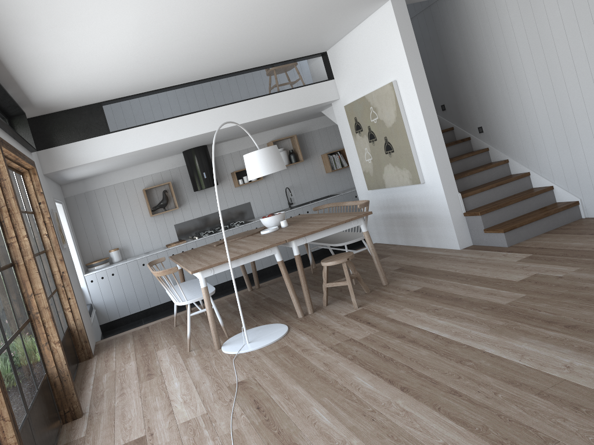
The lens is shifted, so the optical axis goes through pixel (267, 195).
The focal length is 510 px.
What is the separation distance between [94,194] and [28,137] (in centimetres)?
256

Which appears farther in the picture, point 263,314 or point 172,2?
point 263,314

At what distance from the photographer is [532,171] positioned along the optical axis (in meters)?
5.94

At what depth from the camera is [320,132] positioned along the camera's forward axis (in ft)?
30.2

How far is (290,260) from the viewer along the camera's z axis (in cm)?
835

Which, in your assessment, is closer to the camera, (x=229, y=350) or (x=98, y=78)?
(x=229, y=350)

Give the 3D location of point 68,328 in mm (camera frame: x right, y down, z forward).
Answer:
(-2130, 1428, 5490)

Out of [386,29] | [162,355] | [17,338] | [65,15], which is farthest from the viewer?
[386,29]

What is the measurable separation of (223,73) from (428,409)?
5.14 metres

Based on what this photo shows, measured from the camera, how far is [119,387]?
14.3ft

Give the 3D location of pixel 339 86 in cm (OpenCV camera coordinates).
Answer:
(100, -153, 720)

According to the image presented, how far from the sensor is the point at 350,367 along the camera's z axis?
3.39 m

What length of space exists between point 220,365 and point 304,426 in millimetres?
1504

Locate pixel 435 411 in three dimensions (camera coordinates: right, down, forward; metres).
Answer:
(0.84, 1.08, 2.57)

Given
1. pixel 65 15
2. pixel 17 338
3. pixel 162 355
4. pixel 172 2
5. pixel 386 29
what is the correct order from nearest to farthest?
1. pixel 17 338
2. pixel 65 15
3. pixel 172 2
4. pixel 162 355
5. pixel 386 29

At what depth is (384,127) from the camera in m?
6.27

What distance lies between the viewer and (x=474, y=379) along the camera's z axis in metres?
2.76

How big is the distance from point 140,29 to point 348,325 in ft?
9.88

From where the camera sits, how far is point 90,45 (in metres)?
4.31

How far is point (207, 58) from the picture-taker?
578 cm

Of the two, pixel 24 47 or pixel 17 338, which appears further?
pixel 24 47

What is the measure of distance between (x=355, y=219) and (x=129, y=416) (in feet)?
8.70

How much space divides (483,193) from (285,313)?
2.64 metres
